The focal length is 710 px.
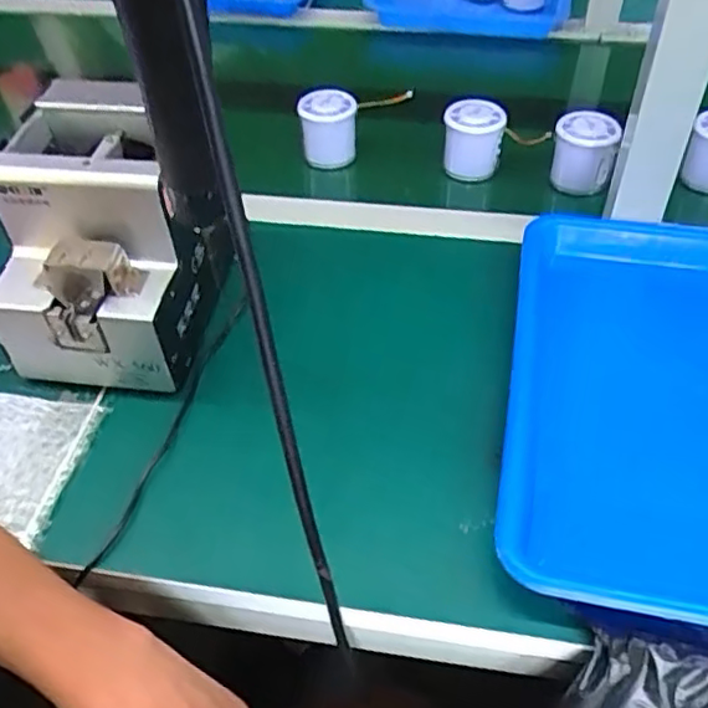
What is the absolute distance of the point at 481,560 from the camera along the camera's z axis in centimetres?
42.0

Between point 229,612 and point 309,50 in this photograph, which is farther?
point 309,50

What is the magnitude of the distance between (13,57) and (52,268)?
3.353ft

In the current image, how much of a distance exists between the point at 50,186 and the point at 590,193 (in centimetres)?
47.7

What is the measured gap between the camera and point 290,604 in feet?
1.335

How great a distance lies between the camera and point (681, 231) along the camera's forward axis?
0.569m

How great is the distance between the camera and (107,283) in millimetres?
465

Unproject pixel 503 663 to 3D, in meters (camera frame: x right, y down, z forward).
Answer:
(0.088, 0.182, 0.415)

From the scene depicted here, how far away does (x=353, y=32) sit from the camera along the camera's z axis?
1.074 m

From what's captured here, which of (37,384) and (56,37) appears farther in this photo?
(56,37)

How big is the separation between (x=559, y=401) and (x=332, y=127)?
14.13 inches

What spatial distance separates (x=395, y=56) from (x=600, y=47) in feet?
0.934

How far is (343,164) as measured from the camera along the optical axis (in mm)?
733

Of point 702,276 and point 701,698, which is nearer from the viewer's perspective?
point 701,698

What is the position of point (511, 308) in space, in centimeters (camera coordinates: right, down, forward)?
(12.5, -3.6, 56.2)

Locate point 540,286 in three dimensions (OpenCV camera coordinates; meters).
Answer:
(0.171, -0.062, 0.648)

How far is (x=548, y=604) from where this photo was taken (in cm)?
39.0

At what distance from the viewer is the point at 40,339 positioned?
0.492 m

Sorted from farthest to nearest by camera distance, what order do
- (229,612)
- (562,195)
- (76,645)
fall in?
1. (562,195)
2. (229,612)
3. (76,645)

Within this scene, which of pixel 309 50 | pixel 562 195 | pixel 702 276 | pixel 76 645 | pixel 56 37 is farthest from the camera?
pixel 56 37

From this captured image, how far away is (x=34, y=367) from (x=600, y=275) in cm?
46.4

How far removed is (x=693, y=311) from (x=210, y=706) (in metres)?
0.490

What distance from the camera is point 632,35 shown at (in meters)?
0.941
